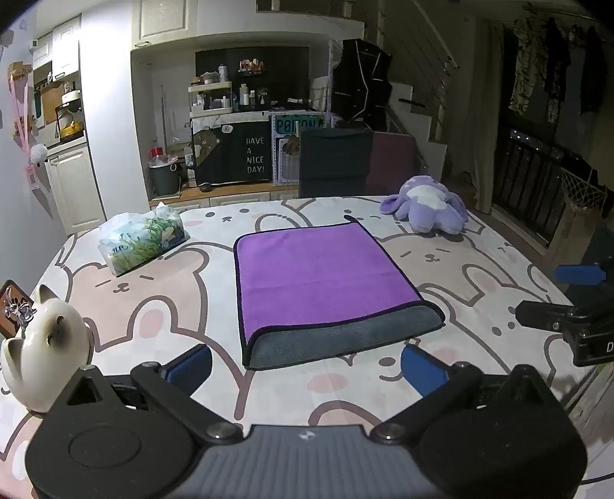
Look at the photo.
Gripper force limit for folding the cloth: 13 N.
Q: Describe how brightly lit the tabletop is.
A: Brightly lit
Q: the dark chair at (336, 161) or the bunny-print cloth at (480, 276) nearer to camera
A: The bunny-print cloth
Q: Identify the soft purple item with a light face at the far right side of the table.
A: It is a plush toy.
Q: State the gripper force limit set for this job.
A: 13 N
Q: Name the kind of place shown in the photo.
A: A home interior with a kitchen area
